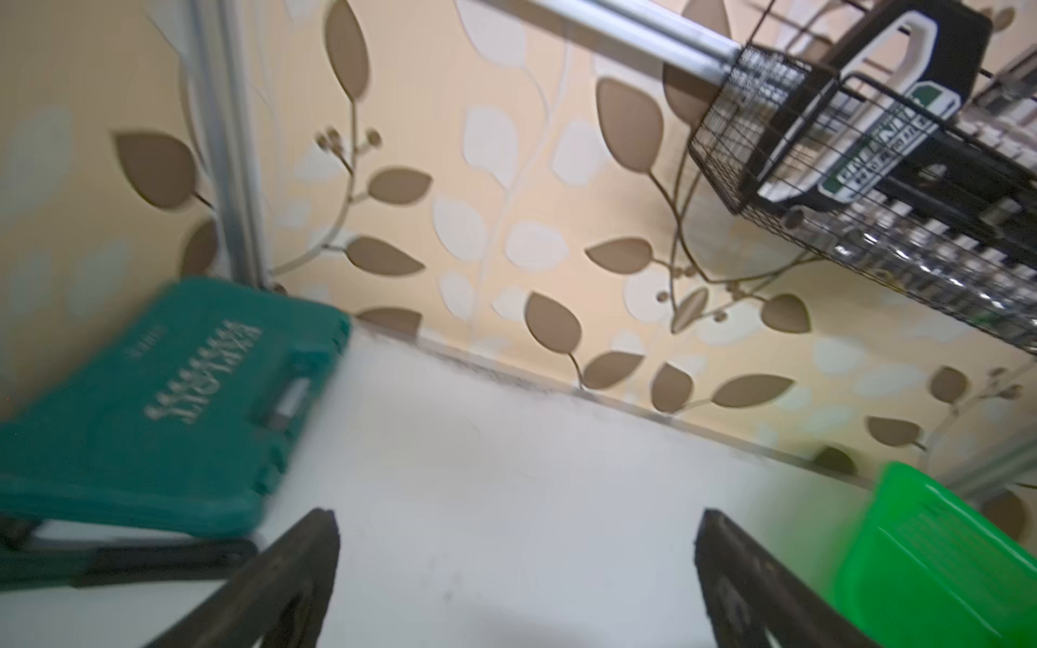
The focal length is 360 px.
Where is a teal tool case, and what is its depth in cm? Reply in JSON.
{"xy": [169, 391], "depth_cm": 32.1}
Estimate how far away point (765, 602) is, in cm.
6.9
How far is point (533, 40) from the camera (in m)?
0.362
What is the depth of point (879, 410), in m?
0.559
